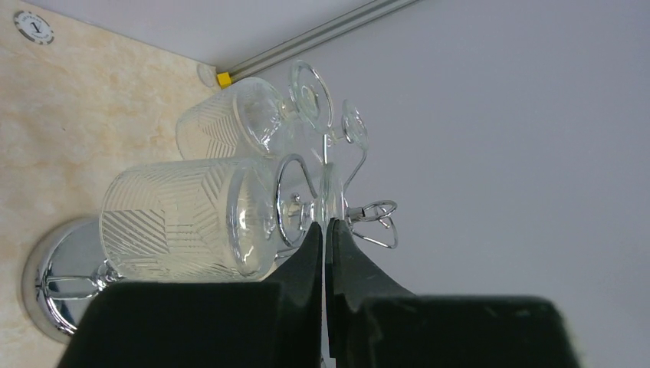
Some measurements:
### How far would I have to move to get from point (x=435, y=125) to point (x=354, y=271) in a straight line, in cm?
I'd say 65.6cm.

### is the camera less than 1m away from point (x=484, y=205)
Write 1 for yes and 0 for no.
1

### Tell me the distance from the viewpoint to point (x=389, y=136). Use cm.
About 72.4cm from the camera.

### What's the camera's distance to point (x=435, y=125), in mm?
I'd estimate 691mm.

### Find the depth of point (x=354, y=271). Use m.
It's about 0.087m away.

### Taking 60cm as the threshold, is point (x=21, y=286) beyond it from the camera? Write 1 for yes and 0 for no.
0

